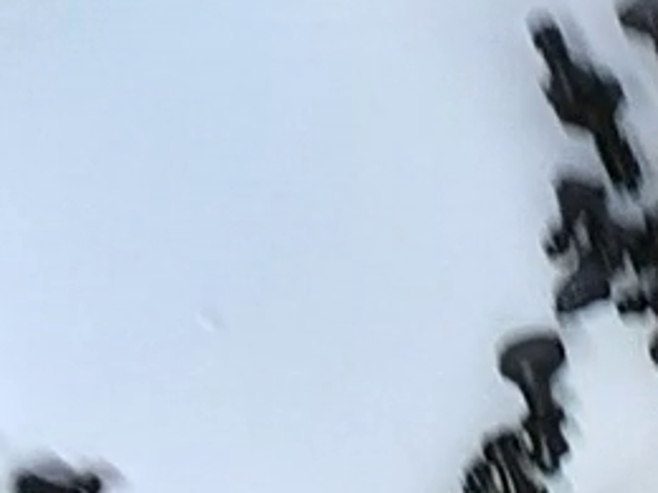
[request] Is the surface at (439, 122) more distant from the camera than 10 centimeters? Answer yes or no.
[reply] Yes.
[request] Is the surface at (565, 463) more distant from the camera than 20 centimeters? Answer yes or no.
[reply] Yes.
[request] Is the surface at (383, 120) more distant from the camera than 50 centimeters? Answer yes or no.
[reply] No.
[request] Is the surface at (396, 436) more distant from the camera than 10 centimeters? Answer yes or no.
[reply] Yes.
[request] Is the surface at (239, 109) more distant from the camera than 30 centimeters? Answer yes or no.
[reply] No.
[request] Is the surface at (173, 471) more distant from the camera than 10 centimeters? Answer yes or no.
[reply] Yes.
